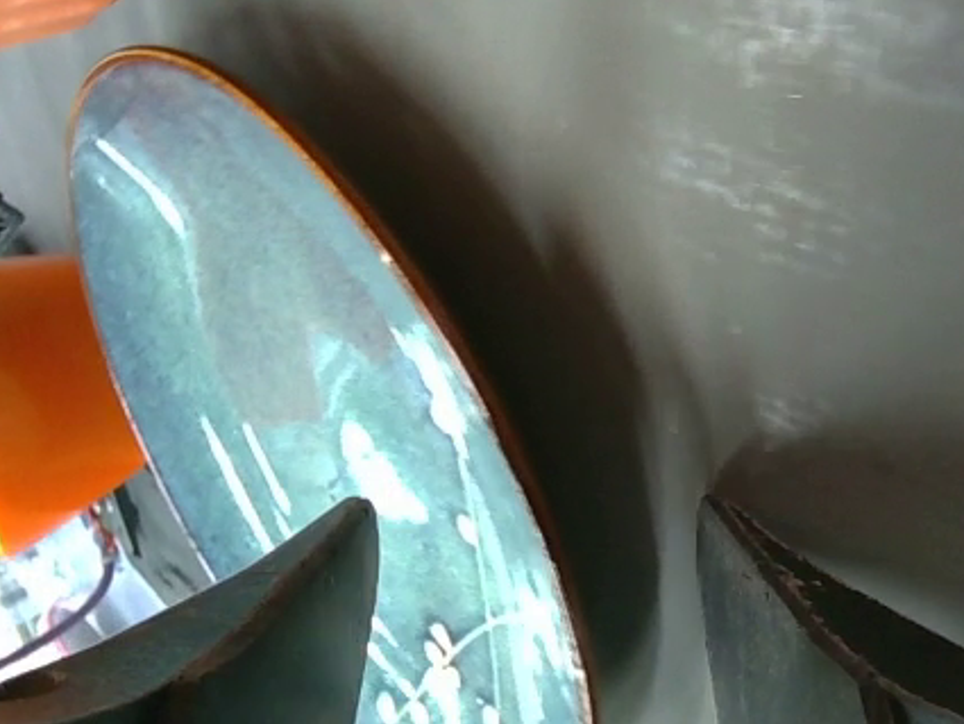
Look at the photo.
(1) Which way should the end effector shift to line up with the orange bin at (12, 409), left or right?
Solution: Left
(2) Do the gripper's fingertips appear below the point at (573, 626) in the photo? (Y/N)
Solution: N
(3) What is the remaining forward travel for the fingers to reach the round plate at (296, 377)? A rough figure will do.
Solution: About 3 inches
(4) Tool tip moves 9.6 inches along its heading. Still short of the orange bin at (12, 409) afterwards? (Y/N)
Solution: N
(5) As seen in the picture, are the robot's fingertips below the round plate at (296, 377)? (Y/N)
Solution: Y
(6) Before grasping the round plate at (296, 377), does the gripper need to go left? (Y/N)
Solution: Y
